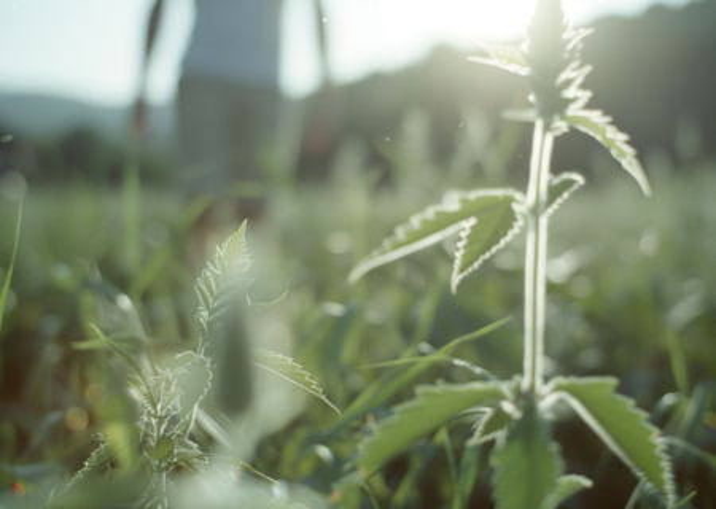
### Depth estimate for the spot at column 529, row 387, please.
~41.9 cm.

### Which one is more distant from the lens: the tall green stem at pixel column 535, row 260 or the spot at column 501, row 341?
The spot at column 501, row 341.

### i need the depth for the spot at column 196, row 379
~32.5 cm.

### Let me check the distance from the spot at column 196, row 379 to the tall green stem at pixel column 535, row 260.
~16.6 cm.

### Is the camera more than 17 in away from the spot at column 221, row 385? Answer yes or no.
No.

